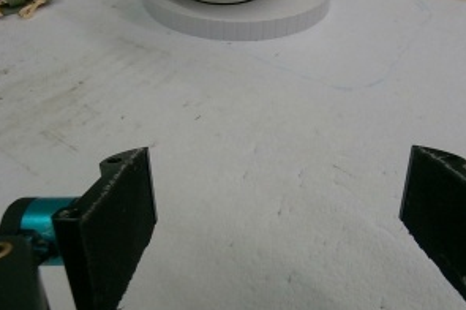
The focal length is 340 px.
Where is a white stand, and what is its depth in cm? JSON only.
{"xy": [240, 19], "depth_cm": 25.2}
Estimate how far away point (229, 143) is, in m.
0.186
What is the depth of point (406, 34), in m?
0.273
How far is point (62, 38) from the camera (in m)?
0.256
